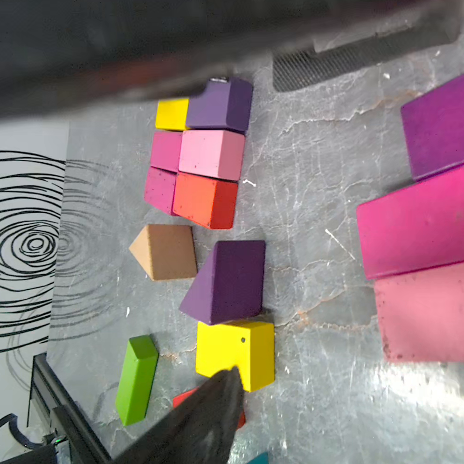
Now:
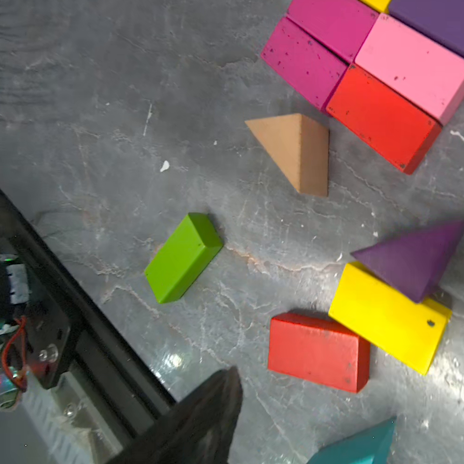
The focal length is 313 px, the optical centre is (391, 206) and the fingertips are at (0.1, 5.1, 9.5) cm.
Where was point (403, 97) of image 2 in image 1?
[201, 176]
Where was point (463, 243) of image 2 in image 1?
[267, 260]
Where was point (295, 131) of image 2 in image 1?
[146, 237]
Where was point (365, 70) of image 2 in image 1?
[183, 171]
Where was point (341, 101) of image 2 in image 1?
[177, 201]
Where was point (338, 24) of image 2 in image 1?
[169, 152]
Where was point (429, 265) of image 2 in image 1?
[209, 286]
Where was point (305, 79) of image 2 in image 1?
[161, 199]
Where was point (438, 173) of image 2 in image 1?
[244, 216]
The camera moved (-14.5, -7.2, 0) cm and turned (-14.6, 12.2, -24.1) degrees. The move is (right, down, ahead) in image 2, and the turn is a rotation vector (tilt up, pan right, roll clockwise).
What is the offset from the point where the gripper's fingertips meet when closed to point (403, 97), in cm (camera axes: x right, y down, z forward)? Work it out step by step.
Same point in image 1: (201, 176)
Lens distortion: small
Without the rotation = (201, 176) rotated by (14.6, -12.2, 24.1) degrees = (127, -37)
Disparity in x = 127 - 403 = -276 px
Pixels from centre = 127 - 391 = -264 px
Depth = (focal length * move right - pixels from centre * move ahead) / disparity = (313 * (-14.5) - (-264) * 0) / (-276) = (-4538.5 - 0) / (-276) = -4538.5 / (-276) = 16.4 cm
Right of the camera ~ 0.6 cm
Down from the camera ~ -5.3 cm
From the fingertips = (right, down, depth) - fingertips = (0.6, -5.3, 16.4) - (0.1, 5.1, 9.5) = (0.5, -10.4, 6.9) cm
Between the fingers? no
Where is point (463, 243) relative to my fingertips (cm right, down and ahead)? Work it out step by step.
Same point in image 1: (267, 260)
Lens distortion: small
Without the rotation = (267, 260) rotated by (14.6, -12.2, 24.1) degrees = (185, 105)
Disparity in x = 185 - 463 = -278 px
Pixels from centre = 185 - 391 = -206 px
Depth = (focal length * move right - pixels from centre * move ahead) / disparity = (313 * (-14.5) - (-206) * 0) / (-278) = (-4538.5 - 0) / (-278) = -4538.5 / (-278) = 16.3 cm
Right of the camera = (x - centre x) * depth / focal length = (463 - 391) * 16.3 / 313 = 3.7 cm
Down from the camera = (y - centre y) * depth / focal length = (243 - 206) * 16.3 / 313 = 1.9 cm
From the fingertips = (right, down, depth) - fingertips = (3.7, 1.9, 16.3) - (0.1, 5.1, 9.5) = (3.6, -3.2, 6.8) cm
Between the fingers? no
